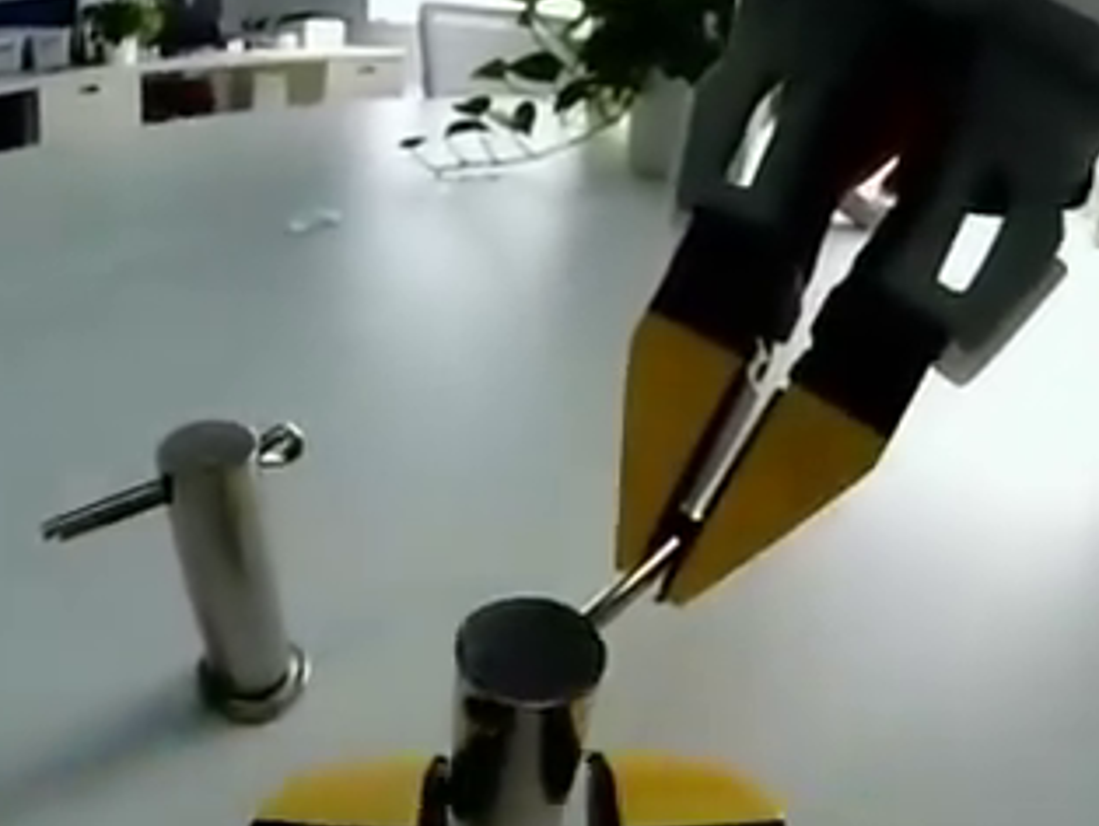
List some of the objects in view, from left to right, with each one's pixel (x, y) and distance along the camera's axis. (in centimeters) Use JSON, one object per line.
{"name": "white storage bin", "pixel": [50, 50], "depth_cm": 374.6}
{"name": "office chair", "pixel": [456, 40], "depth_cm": 151.3}

